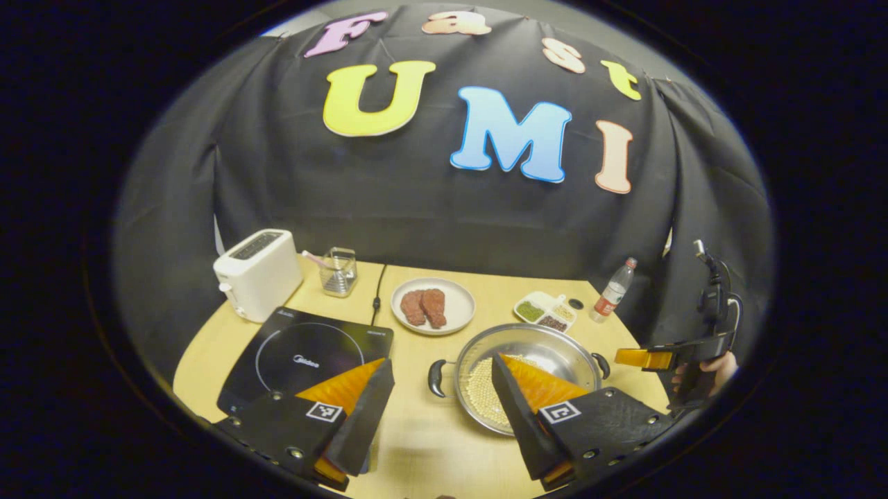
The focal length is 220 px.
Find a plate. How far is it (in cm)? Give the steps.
Pixel: (460, 305)
Edge pixels: (390, 306), (475, 306)
Span in pixels = 475 - 390 = 85 px
Physical span ≈ 22.4 cm
Depth = focal length × physical span / span in pixels = 220 × 22.4 / 85 = 58.0 cm
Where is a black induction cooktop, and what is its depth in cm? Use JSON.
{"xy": [306, 350], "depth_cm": 32.9}
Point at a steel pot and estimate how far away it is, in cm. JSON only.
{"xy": [549, 342], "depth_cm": 41.9}
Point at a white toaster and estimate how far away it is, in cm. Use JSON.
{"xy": [257, 269], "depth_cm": 37.0}
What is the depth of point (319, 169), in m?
0.593
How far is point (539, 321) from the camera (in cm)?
54.1
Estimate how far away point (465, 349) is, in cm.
37.0
